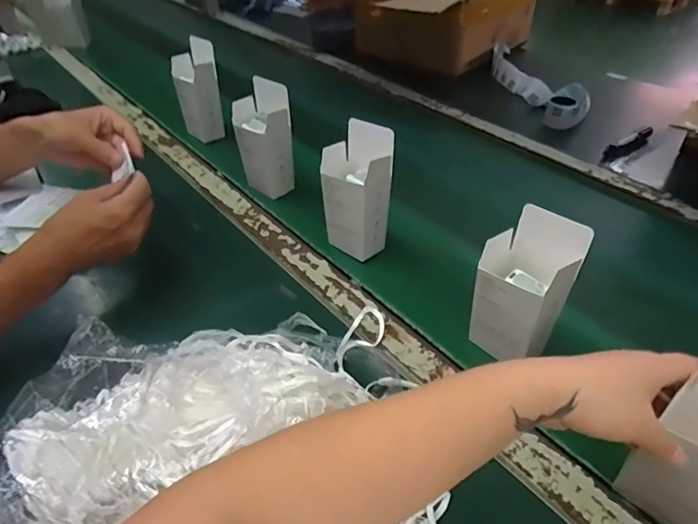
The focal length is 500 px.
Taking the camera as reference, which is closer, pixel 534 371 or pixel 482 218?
pixel 534 371

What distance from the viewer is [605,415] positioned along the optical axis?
0.977 ft

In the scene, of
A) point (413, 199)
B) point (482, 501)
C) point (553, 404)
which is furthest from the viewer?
point (413, 199)

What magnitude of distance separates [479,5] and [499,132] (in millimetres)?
320

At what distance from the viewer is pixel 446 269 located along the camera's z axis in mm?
669

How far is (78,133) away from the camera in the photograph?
2.085ft

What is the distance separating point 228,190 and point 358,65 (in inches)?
21.97

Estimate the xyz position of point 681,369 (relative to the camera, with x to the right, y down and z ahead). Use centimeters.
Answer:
(21.4, 6.9, 32.0)

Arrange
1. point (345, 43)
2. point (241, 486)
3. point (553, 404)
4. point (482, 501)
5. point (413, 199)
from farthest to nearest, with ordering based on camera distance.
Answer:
point (345, 43) → point (413, 199) → point (482, 501) → point (553, 404) → point (241, 486)

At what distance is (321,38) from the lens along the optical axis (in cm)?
121.2

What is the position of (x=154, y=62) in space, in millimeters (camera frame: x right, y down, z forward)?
(-413, -424, 1058)

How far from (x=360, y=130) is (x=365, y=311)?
7.85 inches

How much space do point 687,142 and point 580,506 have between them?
657 mm

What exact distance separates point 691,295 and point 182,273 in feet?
2.18

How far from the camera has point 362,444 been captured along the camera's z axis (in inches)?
10.95

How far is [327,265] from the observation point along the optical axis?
0.59 metres

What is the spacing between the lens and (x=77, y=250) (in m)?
0.50

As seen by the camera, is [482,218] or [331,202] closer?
[331,202]

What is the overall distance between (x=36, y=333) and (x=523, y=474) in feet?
1.67

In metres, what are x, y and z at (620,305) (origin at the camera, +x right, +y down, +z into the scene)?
(0.370, 0.060, 0.675)

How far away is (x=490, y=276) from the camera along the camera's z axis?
1.444 ft

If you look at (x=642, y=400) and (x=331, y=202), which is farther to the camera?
(x=331, y=202)

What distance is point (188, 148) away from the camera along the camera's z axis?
830 mm
